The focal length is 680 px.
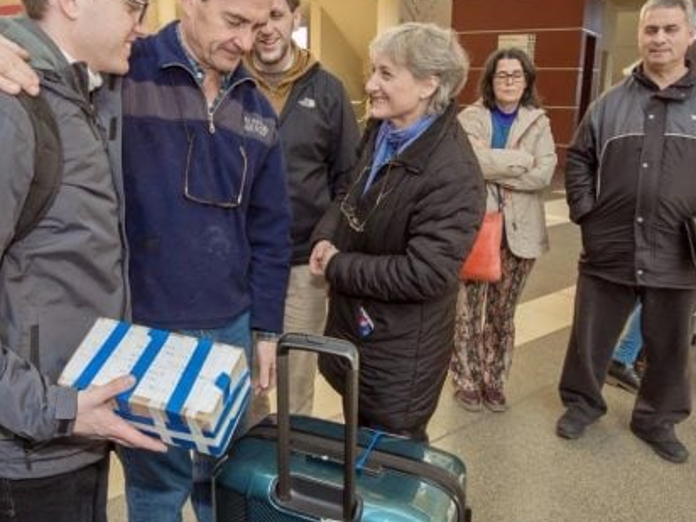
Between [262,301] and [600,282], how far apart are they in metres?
1.57

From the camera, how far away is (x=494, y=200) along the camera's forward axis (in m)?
2.94

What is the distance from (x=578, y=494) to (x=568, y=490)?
32 mm

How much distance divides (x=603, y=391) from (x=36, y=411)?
112 inches

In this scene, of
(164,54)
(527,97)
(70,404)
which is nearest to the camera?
(70,404)

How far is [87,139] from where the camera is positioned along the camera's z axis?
3.27 ft

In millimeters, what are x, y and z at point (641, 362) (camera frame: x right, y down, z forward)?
(1418, 494, 3564)

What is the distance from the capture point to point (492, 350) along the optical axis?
3.04 metres

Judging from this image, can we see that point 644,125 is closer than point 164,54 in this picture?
No

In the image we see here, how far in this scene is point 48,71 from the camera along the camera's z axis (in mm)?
964

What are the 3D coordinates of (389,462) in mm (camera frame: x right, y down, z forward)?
(70, 369, 1284)

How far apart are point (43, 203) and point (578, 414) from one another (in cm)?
242

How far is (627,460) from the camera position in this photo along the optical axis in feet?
8.76

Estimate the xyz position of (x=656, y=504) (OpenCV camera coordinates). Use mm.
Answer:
(994, 794, 2396)

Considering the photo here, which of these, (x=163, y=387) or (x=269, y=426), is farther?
(x=269, y=426)

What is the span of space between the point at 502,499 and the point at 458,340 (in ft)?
2.66

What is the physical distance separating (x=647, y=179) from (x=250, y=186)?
1.56 metres

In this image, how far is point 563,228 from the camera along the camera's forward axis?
253 inches

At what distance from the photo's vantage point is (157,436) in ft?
3.33

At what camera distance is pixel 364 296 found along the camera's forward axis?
5.75ft

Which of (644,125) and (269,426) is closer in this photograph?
(269,426)

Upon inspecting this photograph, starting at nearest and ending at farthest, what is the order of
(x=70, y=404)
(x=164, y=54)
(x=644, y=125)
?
(x=70, y=404), (x=164, y=54), (x=644, y=125)

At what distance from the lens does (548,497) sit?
240 centimetres
